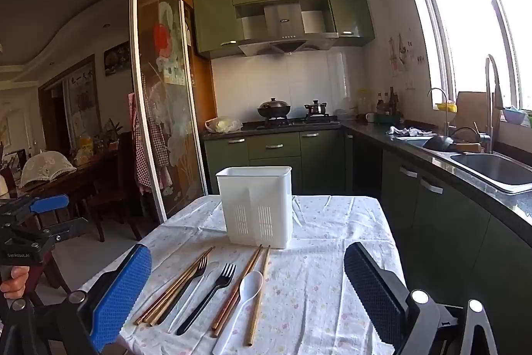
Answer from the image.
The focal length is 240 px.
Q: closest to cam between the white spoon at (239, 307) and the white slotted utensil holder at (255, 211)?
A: The white spoon, it seems.
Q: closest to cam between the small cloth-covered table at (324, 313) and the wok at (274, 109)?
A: The small cloth-covered table, it seems.
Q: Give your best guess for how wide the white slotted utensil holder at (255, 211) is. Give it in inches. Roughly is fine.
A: About 6 inches.
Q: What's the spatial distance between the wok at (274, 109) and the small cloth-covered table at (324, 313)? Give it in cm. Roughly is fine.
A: Around 204 centimeters, point to point.
